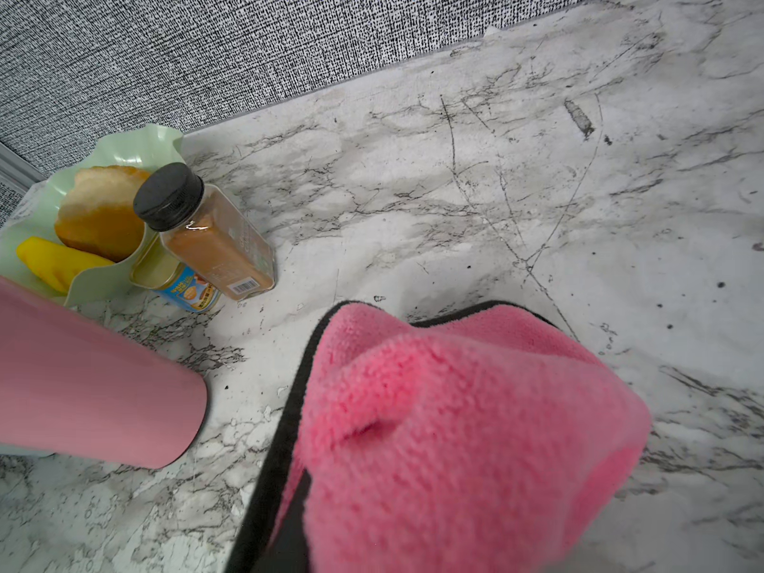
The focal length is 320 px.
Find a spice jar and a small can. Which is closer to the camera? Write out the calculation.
Spice jar: at (208, 235), depth ~ 21.0 cm
Small can: at (161, 273), depth ~ 25.2 cm
Comparison: 21.0 < 25.2
Closer: spice jar
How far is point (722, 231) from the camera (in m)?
0.181
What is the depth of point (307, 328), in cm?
24.5
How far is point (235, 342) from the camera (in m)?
0.262
